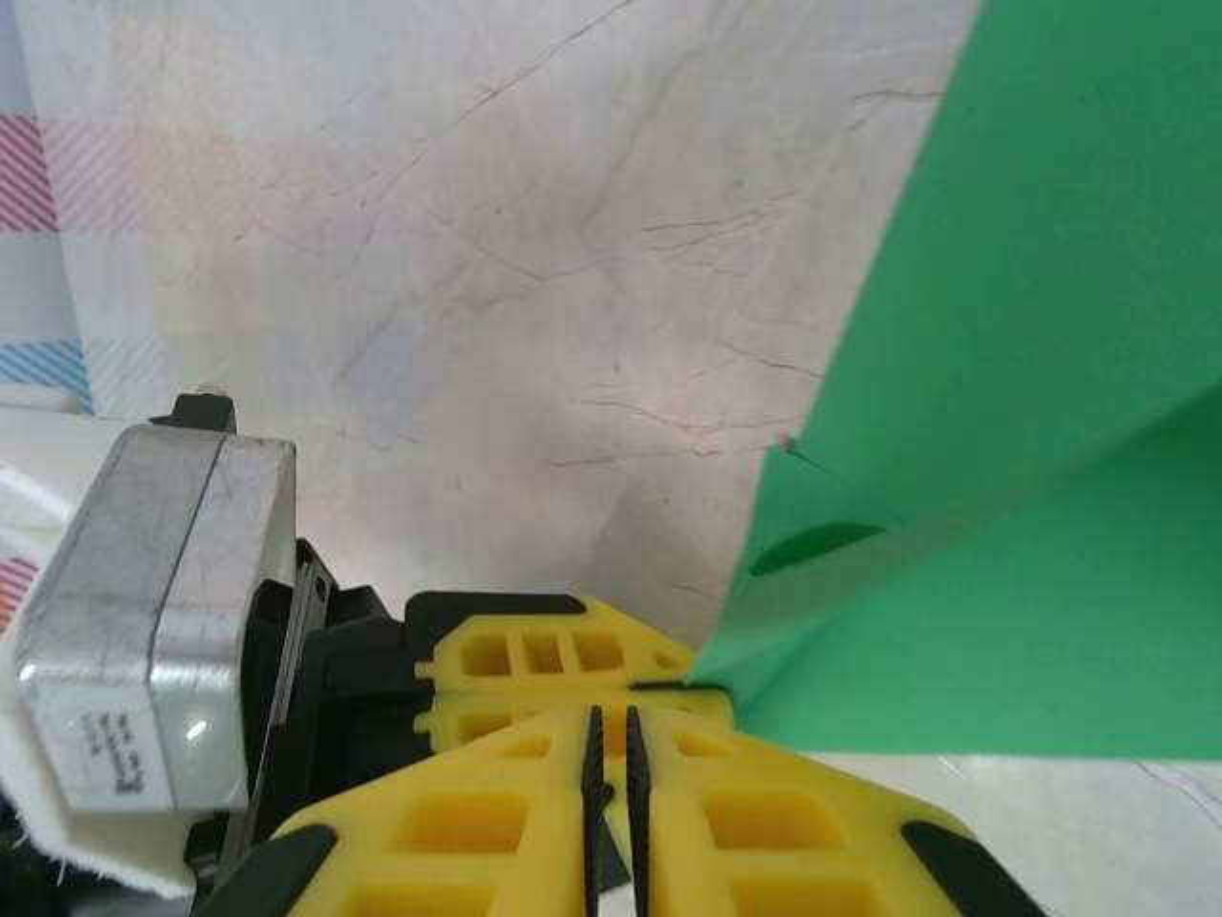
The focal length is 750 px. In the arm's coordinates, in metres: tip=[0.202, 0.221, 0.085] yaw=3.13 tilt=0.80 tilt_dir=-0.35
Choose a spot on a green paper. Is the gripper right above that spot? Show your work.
Green paper: at (1016, 419)
Where the gripper would land: (867, 588)
Offset right in the image ~ 0.022 m
Offset up in the image ~ 0.034 m
Image right, in the arm's axes = (cos(yaw), sin(yaw)) = (cos(3.13), sin(3.13)) = (-1.000, 0.012)
Image up, in the arm's axes = (-sin(yaw), cos(yaw)) = (-0.012, -1.000)
Move = offset right * image right + offset up * image up = 0.022 * (-1.000, 0.012) + 0.034 * (-0.012, -1.000) = (-0.022, -0.034) m
Target = tip + move = (0.202, 0.221) + (-0.022, -0.034) = (0.180, 0.187) m
Distance to move = sqrt((-0.022)**2 + (-0.034)**2) = 0.040 m
Lined up (within 0.02 m)? 0.040 >= 0.02, so no
